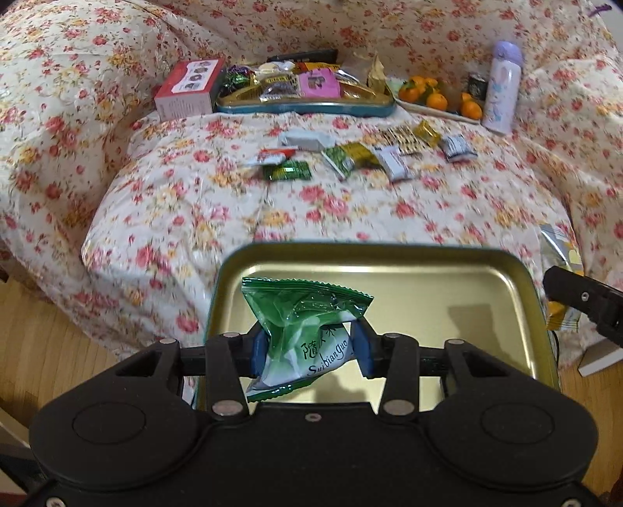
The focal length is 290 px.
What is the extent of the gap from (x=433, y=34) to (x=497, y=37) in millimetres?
139

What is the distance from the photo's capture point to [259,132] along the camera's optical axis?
16.14 inches

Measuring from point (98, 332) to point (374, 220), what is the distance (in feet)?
1.633

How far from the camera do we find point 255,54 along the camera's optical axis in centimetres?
50.3

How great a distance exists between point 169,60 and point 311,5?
0.288 meters

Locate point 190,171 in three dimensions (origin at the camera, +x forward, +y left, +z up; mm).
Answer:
(343, 163, 109)

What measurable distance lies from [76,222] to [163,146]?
7.25 inches

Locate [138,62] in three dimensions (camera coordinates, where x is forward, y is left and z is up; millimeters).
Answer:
(340, 298, 324)

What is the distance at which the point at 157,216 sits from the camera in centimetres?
30.8

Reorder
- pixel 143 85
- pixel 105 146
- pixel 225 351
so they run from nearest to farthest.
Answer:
1. pixel 225 351
2. pixel 105 146
3. pixel 143 85

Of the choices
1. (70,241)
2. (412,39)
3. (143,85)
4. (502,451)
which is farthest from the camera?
(412,39)

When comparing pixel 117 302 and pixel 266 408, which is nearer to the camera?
pixel 266 408

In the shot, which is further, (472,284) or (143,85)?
(143,85)

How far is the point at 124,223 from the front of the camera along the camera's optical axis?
0.974 ft

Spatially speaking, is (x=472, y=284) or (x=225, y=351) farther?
(x=472, y=284)

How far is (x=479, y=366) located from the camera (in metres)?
0.079

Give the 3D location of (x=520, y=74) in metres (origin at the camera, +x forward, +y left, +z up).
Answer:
(0.374, -0.398, 0.349)

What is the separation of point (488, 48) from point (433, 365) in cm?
63.7

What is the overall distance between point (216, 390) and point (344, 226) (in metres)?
0.261

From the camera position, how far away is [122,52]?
30.2 centimetres

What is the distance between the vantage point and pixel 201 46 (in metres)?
0.440

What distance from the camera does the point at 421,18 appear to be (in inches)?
15.25

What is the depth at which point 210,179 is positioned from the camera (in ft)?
1.104
